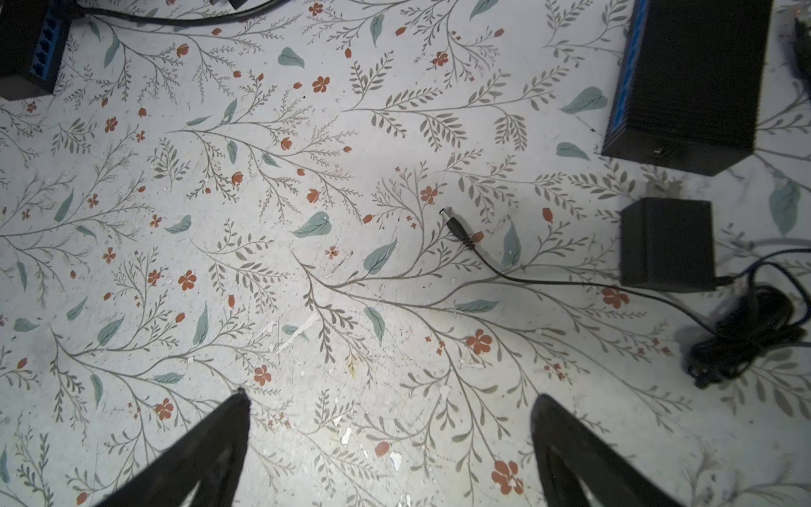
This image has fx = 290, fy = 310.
Determine where the small barrel plug lies with respect to the gripper's fingertips, reporting x, y, z in millimetres with camera axes x right, y down, z forward. (47, -64, 113)
How far is the black adapter from the closed-fingertip point along each camera axis (x right, y down, z forward)? Report x, y, z in millimetres, measured from the fingertips. (160, -52, 70)
